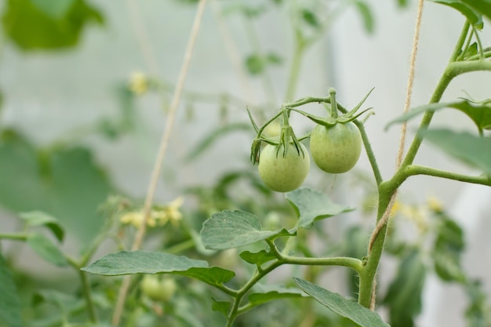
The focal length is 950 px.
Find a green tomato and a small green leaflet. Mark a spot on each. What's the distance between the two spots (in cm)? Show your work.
Green tomato: pixel (336, 147), depth ~ 52.4 cm
Small green leaflet: pixel (158, 267), depth ~ 53.7 cm
Difference in the image plane ~ 12.0 cm
Depth difference = 53.7 - 52.4 = 1.3 cm
Total distance = sqrt(difference in the image plane**2 + depth difference**2) = sqrt(12.0**2 + 1.3**2) = 12.1 cm
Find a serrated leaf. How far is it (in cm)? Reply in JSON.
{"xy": [234, 230], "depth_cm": 52.6}
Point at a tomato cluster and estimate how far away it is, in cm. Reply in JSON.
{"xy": [322, 150], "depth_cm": 52.8}
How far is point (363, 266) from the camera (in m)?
0.551
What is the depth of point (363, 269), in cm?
55.0
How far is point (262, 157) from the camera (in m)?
0.554
